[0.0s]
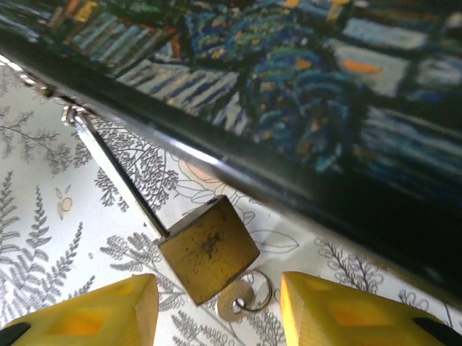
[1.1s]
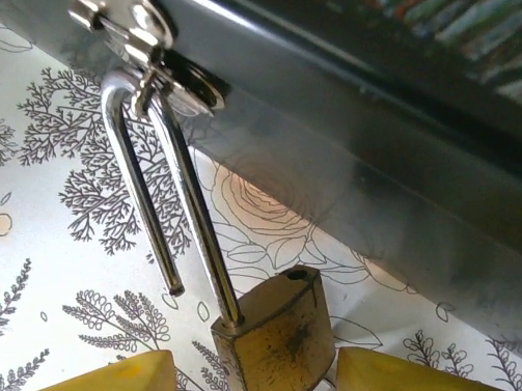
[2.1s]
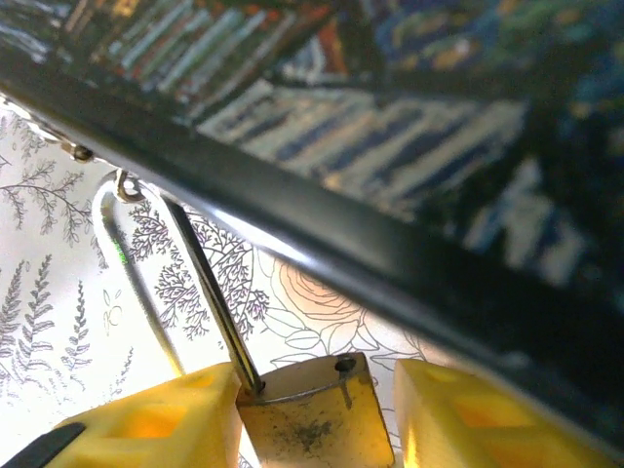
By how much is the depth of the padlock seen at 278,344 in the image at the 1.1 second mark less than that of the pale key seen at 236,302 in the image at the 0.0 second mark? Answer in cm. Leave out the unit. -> 2.7
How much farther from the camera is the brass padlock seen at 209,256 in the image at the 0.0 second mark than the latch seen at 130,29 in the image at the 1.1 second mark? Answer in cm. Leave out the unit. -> 3.0
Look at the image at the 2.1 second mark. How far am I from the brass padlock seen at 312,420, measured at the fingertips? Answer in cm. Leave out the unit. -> 1.6
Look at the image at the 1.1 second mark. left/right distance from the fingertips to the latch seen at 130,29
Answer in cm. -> 2.1 left
